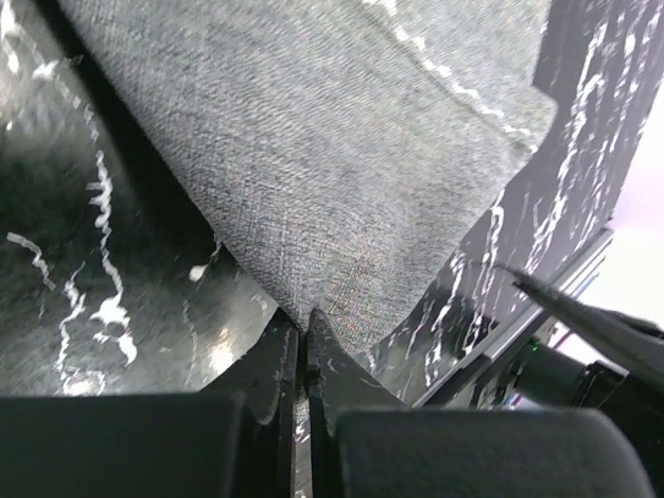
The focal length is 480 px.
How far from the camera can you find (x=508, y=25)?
240 millimetres

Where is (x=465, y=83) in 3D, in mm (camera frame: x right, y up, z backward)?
(62, 77, -226)

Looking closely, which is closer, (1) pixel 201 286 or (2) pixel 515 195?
(1) pixel 201 286

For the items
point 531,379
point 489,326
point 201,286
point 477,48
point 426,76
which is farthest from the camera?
point 531,379

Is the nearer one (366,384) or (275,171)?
(366,384)

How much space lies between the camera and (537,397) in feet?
1.64

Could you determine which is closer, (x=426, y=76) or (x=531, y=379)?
(x=426, y=76)

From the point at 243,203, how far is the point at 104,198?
0.124ft

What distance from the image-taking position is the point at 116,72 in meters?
0.11

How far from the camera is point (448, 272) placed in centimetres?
31.8

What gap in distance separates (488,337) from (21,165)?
41.8 cm

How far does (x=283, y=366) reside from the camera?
9.7 centimetres

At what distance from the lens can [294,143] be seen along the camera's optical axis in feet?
0.48

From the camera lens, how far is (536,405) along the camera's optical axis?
511 mm

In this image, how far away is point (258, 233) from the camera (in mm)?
138

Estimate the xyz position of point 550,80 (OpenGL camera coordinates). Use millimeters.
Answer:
(147, 114, -326)

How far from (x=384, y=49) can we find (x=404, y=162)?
48mm

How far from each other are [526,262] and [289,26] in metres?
0.37

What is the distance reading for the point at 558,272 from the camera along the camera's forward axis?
572 millimetres

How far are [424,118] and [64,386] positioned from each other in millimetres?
172

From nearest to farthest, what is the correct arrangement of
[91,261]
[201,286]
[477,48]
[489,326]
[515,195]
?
[91,261]
[201,286]
[477,48]
[515,195]
[489,326]

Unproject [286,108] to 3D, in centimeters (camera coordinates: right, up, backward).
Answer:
(-1.4, 4.2, -14.4)

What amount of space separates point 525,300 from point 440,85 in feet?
1.12
